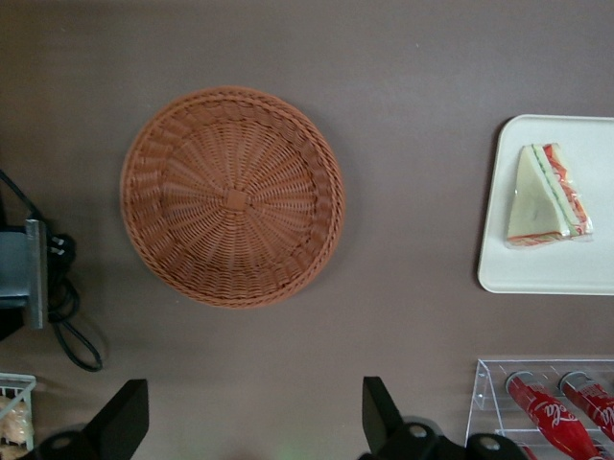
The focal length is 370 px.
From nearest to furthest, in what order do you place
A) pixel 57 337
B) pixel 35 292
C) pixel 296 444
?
pixel 35 292, pixel 57 337, pixel 296 444

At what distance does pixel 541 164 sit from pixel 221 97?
44.4cm

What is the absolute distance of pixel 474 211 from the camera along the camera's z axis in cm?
55.4

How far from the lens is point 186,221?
1.751 ft

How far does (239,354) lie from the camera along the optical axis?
0.608 meters

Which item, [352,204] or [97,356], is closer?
[352,204]

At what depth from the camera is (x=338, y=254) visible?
0.566 meters

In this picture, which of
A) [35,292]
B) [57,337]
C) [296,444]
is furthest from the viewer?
[296,444]

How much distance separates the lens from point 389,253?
0.568 meters

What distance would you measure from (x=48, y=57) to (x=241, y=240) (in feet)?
1.147

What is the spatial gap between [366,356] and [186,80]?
1.636 feet

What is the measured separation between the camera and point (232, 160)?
51.2 centimetres

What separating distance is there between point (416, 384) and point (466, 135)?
41.1cm

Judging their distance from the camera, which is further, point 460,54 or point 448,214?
point 448,214

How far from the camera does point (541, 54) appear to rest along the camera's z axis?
0.500 m

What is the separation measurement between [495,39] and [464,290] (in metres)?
0.362

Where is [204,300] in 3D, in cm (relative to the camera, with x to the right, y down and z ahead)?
(-14.8, 9.2, 52.4)

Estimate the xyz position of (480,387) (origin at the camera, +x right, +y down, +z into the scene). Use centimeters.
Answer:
(29.2, 26.2, 63.3)

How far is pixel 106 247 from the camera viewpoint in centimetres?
55.8

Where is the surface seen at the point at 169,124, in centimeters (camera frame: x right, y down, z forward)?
(-17.8, -14.1, 47.1)

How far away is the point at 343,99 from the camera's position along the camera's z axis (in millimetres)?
510

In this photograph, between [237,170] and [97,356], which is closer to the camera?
[237,170]

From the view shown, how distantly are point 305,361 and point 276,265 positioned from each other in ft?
0.596
